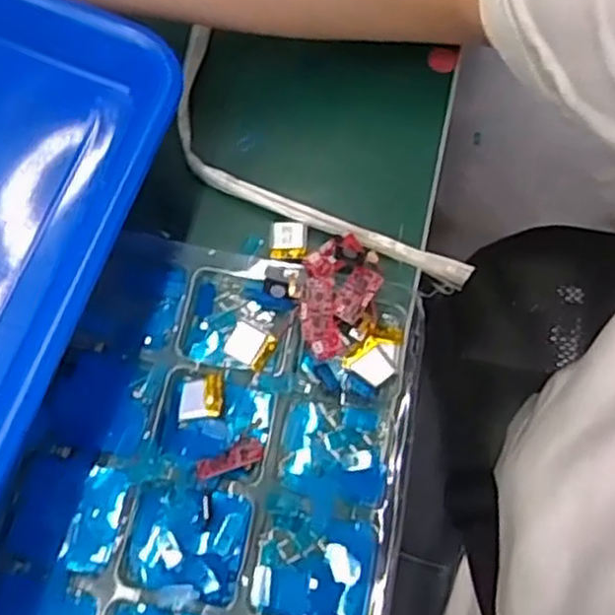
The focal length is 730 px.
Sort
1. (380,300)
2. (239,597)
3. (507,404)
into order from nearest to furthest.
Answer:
1. (239,597)
2. (380,300)
3. (507,404)

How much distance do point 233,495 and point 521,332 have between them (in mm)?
226

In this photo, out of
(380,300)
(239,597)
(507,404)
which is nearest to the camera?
(239,597)

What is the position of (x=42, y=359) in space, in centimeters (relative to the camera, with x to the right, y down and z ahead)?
(-11.0, 2.0, 30.3)

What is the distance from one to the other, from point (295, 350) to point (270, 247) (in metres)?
0.057

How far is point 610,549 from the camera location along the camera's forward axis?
0.279 meters

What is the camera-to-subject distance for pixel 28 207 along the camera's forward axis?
0.980 ft

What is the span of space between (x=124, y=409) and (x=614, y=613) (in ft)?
0.697

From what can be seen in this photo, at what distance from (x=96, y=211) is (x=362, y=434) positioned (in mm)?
157

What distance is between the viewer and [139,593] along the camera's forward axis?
1.023 feet

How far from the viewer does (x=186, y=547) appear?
32.1 cm

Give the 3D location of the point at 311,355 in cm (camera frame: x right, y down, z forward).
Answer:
(0.2, 2.1, 35.2)

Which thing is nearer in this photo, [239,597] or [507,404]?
[239,597]

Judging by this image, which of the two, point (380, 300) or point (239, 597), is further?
point (380, 300)

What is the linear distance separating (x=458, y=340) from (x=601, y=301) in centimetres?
9.0

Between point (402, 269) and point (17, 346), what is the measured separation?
186 mm

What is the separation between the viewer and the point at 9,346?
289mm

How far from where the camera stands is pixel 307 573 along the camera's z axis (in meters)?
0.323

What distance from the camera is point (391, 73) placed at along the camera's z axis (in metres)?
0.406

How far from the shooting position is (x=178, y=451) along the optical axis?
1.097ft

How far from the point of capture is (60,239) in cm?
30.5

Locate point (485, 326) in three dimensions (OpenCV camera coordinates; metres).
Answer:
(0.112, 0.010, 0.470)
